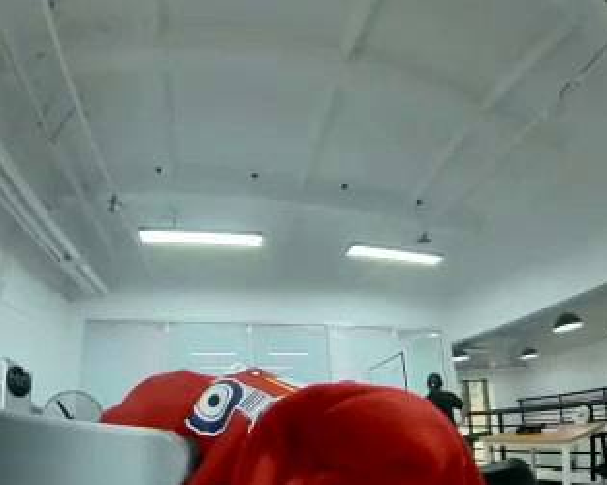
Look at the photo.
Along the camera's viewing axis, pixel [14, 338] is 87 inches out.
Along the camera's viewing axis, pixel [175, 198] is 140 inches out.
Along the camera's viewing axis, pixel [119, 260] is 153 inches out.
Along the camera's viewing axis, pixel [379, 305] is 182 inches out.
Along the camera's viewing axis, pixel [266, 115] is 118 inches out.
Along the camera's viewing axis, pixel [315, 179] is 147 inches out.
